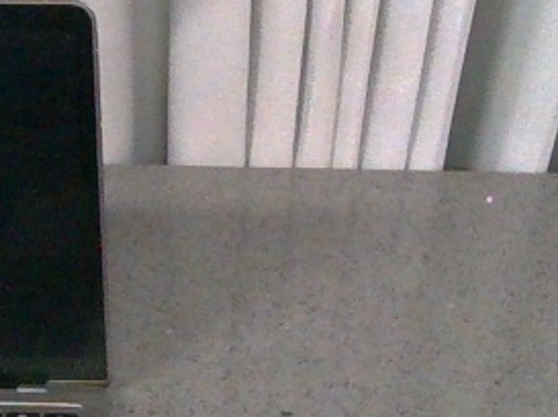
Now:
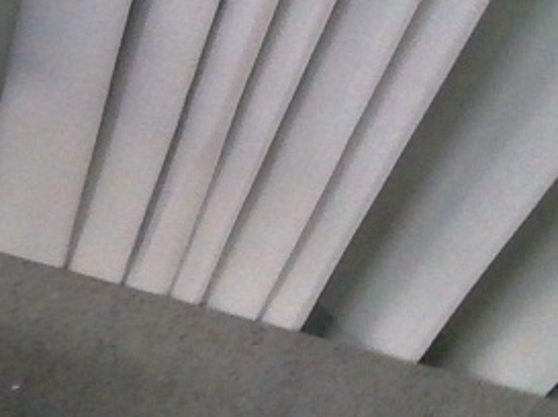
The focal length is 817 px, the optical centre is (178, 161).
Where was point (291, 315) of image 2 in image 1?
[431, 157]
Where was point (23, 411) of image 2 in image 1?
[253, 248]
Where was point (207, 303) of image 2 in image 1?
[362, 166]
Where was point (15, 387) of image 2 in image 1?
[239, 237]
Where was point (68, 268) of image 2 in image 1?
[249, 165]
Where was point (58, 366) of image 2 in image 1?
[266, 220]
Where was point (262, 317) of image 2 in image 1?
[409, 166]
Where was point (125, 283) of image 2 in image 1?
[295, 165]
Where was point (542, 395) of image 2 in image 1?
out of view
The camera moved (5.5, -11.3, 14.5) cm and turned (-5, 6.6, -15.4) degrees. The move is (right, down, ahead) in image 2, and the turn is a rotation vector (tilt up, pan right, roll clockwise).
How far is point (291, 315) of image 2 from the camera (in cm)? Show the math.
In image 1: (431, 157)
Lens distortion: small
With the camera's turn undone = (431, 157) rotated by (5, -6.6, 15.4) degrees = (334, 141)
Shift in y = 141 - 315 = -174 px
Pixels from centre = 141 - 161 = -20 px
Depth = (focal length · move down - pixels from centre · move ahead) / shift = (817 · (-11.3) - (-20) · 14.5) / (-174) = (-9232.1 - (-290)) / (-174) = -8942.1 / (-174) = 51.4 cm
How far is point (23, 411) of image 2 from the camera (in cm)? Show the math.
In image 1: (253, 248)
Lens distortion: small
With the camera's turn undone = (253, 248) rotated by (5, -6.6, 15.4) degrees = (144, 181)
Shift in y = 181 - 411 = -230 px
Pixels from centre = 181 - 161 = 20 px
Depth = (focal length · move down - pixels from centre · move ahead) / shift = (817 · (-11.3) - 20 · 14.5) / (-230) = (-9232.1 - 290) / (-230) = -9522.1 / (-230) = 41.4 cm
